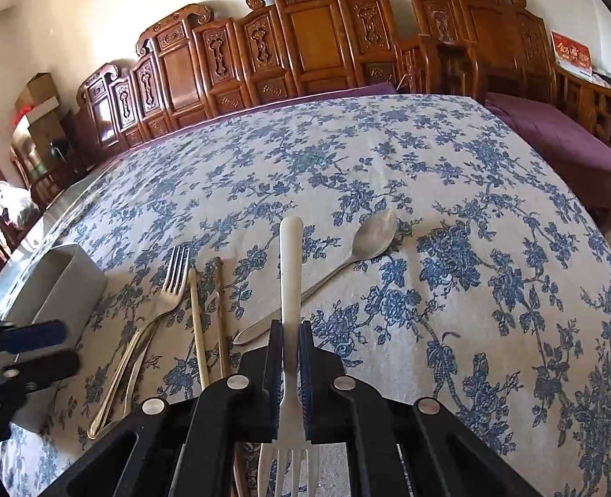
Taking depth into account, the blue floral tablecloth located at <446, 177> and point <438, 285> are 5 inches apart.
The straight-line distance between the metal spoon located at <356, 253> and the white plastic fork located at <291, 301> is 3 inches.
The camera depth at the metal spoon located at <356, 253> is 8 inches.
